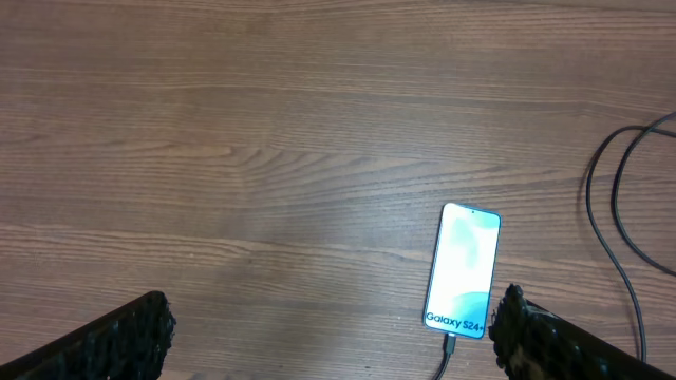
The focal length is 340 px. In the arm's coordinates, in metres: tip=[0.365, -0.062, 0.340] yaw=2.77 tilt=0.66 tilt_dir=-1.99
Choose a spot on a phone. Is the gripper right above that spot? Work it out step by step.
Phone: pixel (461, 279)
Spot straight below the gripper: (327, 273)
Error right in the picture ~ 0.167 m
Error up in the picture ~ -0.006 m
Picture right, in the arm's axes = (cos(yaw), sin(yaw)) = (cos(2.77), sin(2.77)) = (-0.932, 0.363)
Picture up, in the arm's axes = (-sin(yaw), cos(yaw)) = (-0.363, -0.932)
Move = error right * picture right + error up * picture up = 0.167 * (-0.932, 0.363) + (-0.006) * (-0.363, -0.932) = (-0.153, 0.066) m
New position = tip + move = (0.365, -0.062) + (-0.153, 0.066) = (0.212, 0.004) m
Distance to move = sqrt((-0.153)**2 + 0.066**2) = 0.167 m
Lined up (within 0.02 m)? 0.167 >= 0.02, so no
